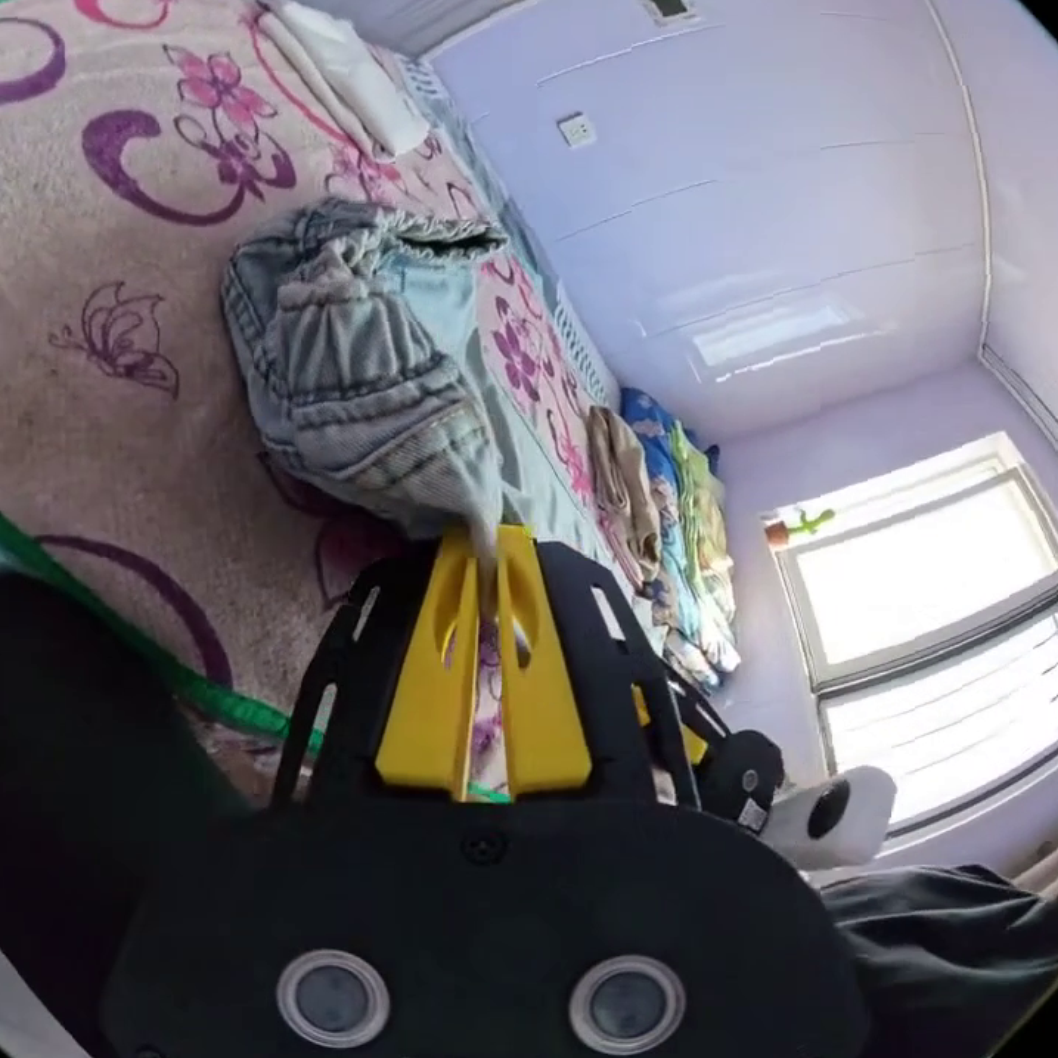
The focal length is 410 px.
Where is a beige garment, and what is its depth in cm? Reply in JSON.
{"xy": [620, 474], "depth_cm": 148.3}
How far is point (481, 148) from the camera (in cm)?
167.6
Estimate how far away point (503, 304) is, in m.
1.09
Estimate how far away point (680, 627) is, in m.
1.59
